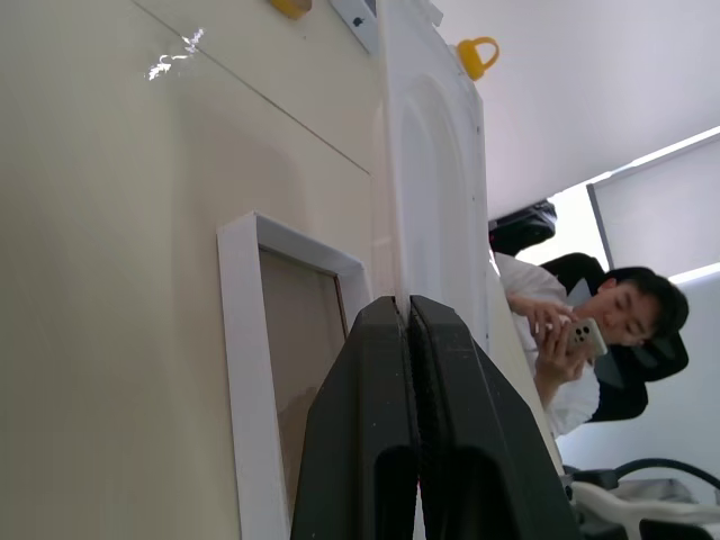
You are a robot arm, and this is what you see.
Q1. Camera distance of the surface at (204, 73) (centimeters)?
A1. Roughly 22.8 centimeters.

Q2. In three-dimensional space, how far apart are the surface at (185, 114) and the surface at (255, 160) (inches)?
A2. Roughly 1.8 inches.

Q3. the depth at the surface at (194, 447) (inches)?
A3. Roughly 5.7 inches.

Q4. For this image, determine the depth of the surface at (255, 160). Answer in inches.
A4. Roughly 9.4 inches.

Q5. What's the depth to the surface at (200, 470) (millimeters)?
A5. Roughly 143 millimeters.

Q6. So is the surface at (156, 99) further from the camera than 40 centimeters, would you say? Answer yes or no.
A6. No.

